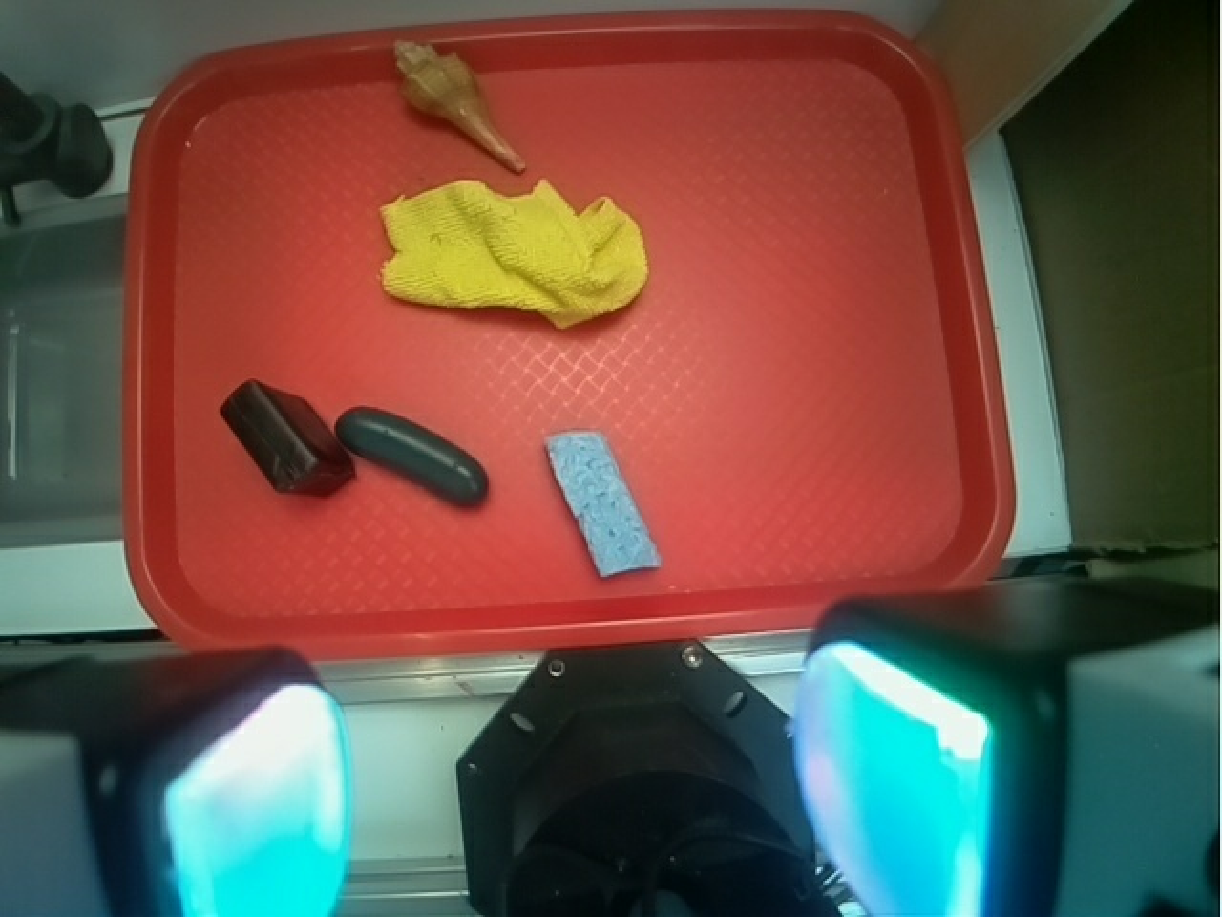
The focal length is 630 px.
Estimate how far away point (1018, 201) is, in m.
0.302
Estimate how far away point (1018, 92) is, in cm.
25.2
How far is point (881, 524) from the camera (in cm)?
28.5
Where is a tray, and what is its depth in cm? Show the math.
Position in the image: (821, 287)
Edge pixels: (124, 364), (988, 301)
Span in the image = sqrt((988 - 124)^2 + (364 - 301)^2) = 866 px
Real span ≈ 40.0 cm
Distance from the camera = focal length * real span / span in the image = 630 * 40.0 / 866 = 29.1 cm
